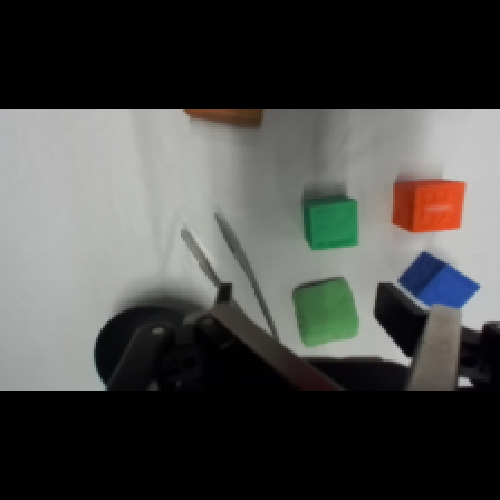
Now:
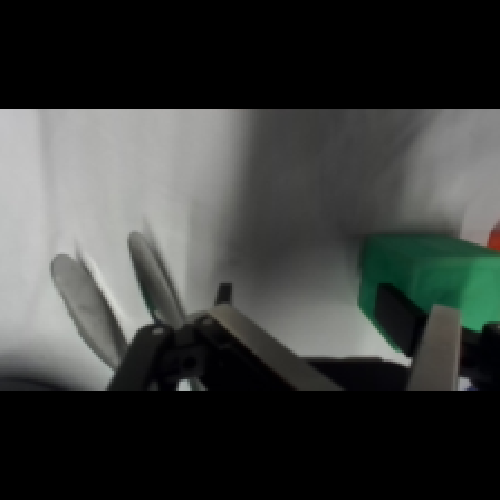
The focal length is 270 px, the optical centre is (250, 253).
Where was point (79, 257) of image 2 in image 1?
[185, 228]
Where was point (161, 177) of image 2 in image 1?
[223, 185]
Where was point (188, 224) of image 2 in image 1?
[238, 205]
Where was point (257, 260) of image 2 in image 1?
[274, 218]
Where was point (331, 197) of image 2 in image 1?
[306, 181]
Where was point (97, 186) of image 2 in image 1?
[193, 194]
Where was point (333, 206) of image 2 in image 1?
[308, 185]
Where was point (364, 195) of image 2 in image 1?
[322, 177]
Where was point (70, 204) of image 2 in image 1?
[181, 205]
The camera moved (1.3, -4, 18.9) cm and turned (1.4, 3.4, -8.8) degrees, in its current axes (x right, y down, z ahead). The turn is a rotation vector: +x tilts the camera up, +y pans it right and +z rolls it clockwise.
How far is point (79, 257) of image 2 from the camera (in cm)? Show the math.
In image 1: (185, 228)
Lens distortion: small
Without the rotation = (185, 228) rotated by (-1.4, -3.4, 8.8) degrees = (172, 223)
Shift in x = 172 - 79 = 93 px
Pixels from centre = 172 - 250 = -78 px
Depth = (focal length * move right - pixels from centre * move ahead) / shift = (270 * 1.3 - (-78) * 18.9) / 93 = (351 - (-1474.2)) / 93 = 1825.2 / 93 = 19.6 cm
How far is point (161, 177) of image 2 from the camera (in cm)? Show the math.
In image 1: (223, 185)
Lens distortion: small
Without the rotation = (223, 185) rotated by (-1.4, -3.4, 8.8) degrees = (217, 187)
Shift in x = 217 - 161 = 56 px
Pixels from centre = 217 - 250 = -33 px
Depth = (focal length * move right - pixels from centre * move ahead) / shift = (270 * 1.3 - (-33) * 18.9) / 56 = (351 - (-623.7)) / 56 = 974.7 / 56 = 17.4 cm
